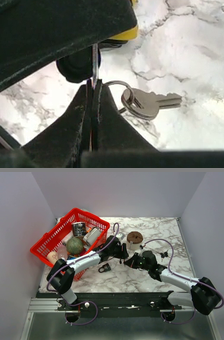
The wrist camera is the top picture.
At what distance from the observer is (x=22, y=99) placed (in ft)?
1.378

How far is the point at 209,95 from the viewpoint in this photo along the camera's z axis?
0.236 metres

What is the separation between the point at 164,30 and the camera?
0.848 ft

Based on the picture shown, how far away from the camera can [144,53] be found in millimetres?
275

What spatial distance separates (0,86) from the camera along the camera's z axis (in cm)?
10.6

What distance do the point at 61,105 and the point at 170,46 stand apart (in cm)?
15.3

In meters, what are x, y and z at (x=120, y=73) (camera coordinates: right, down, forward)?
(0.007, -0.010, 0.296)

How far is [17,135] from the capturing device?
0.436 m

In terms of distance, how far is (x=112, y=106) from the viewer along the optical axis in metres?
0.118

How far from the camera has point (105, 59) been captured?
1.010 feet

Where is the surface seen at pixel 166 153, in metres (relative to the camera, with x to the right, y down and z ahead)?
(0.005, 0.007, 0.035)

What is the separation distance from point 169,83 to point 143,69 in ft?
0.086

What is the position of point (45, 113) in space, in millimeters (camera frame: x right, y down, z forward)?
(-75, 32, 386)

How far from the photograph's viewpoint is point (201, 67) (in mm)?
239

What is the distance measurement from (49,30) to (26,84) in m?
0.324
